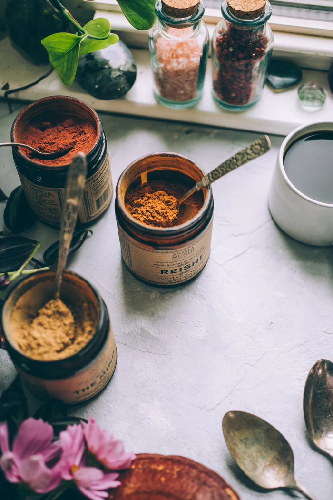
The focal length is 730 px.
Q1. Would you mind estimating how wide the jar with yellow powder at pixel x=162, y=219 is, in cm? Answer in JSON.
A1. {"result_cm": 6.5}

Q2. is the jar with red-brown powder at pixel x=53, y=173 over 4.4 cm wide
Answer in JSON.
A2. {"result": true}

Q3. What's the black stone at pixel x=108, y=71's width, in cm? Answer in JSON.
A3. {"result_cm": 4.6}

